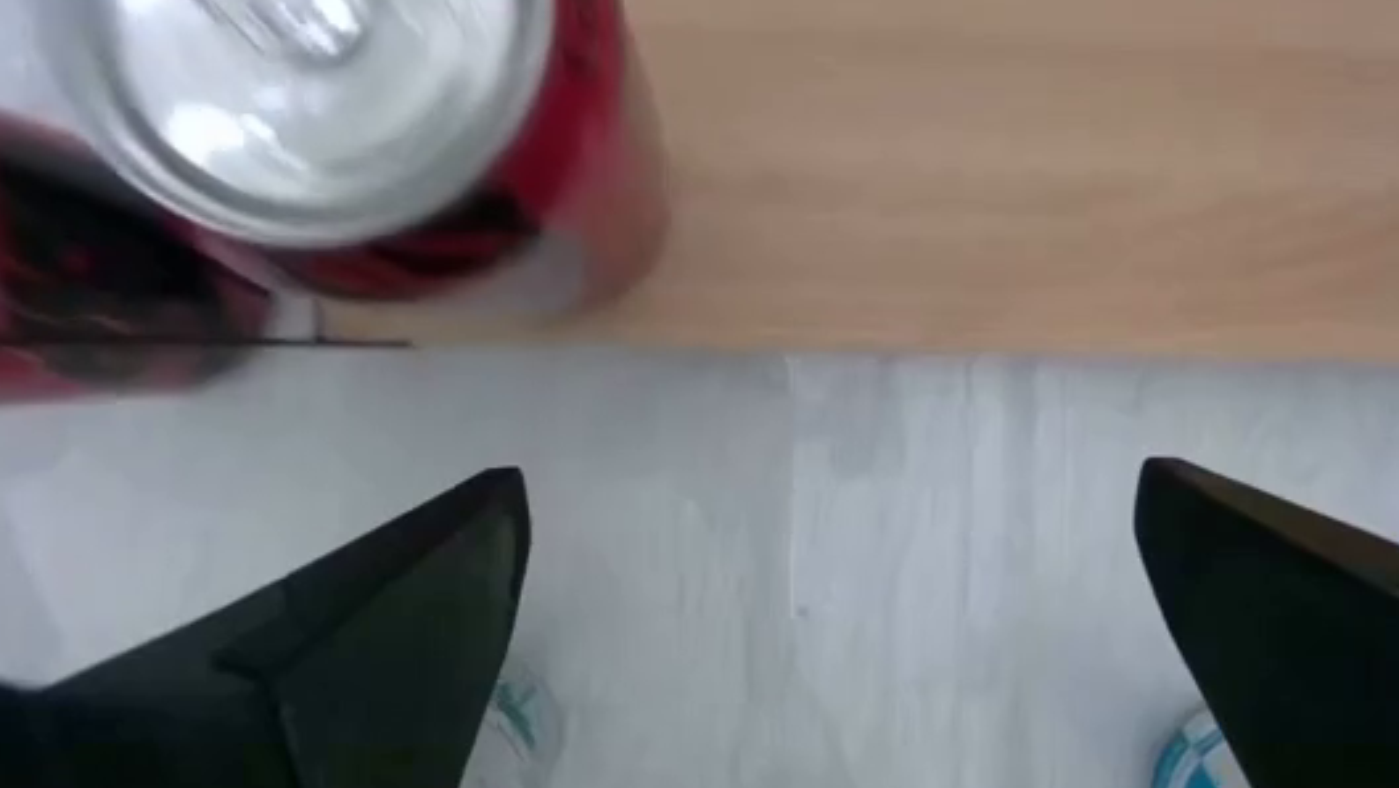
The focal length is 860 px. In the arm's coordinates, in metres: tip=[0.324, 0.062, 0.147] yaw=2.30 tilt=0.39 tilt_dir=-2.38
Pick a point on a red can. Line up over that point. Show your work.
Red can: at (347, 67)
Where the gripper would land: (788, 451)
Error right in the image ≈ -0.054 m
Error up in the image ≈ 0.052 m
Image right, in the arm's axes = (cos(yaw), sin(yaw)) = (cos(2.30), sin(2.30)) = (-0.666, 0.746)
Image up, in the arm's axes = (-sin(yaw), cos(yaw)) = (-0.746, -0.666)
Move = error right * image right + error up * image up = -0.054 * (-0.666, 0.746) + 0.052 * (-0.746, -0.666) = (-0.003, -0.075) m
New position = tip + move = (0.324, 0.062) + (-0.003, -0.075) = (0.321, -0.013) m
Length of the move = sqrt((-0.003)^2 + (-0.075)^2) = 0.075 m
Already lined up (within 0.02 m)? 0.075 >= 0.02, so no
